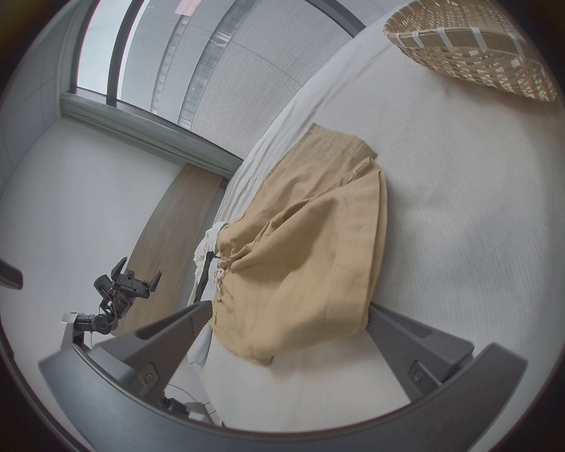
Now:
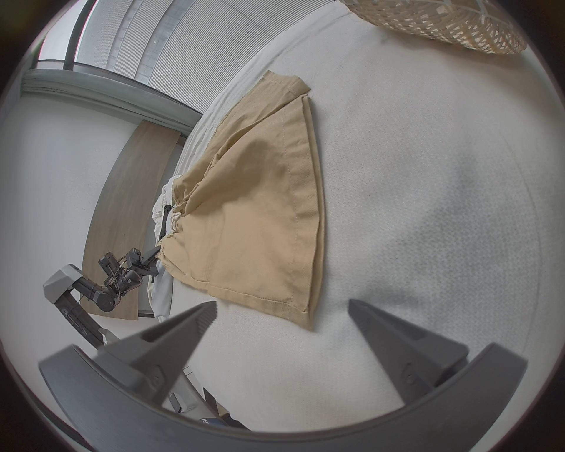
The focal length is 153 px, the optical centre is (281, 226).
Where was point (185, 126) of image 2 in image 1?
[227, 171]
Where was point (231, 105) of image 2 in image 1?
[275, 158]
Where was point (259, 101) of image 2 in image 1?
[311, 160]
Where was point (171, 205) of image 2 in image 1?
[214, 252]
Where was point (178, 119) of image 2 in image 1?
[221, 165]
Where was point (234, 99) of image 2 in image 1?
[278, 152]
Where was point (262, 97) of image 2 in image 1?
[314, 155]
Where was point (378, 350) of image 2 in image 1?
on the gripper
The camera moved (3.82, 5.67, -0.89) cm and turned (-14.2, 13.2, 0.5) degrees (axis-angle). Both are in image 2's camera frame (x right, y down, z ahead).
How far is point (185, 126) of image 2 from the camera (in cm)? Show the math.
Match in image 1: (227, 171)
Lens distortion: too large to triangulate
Depth by eye ≈ 105.7 cm
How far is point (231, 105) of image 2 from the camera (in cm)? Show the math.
Match in image 1: (275, 158)
Lens distortion: too large to triangulate
Depth by eye ≈ 38.3 cm
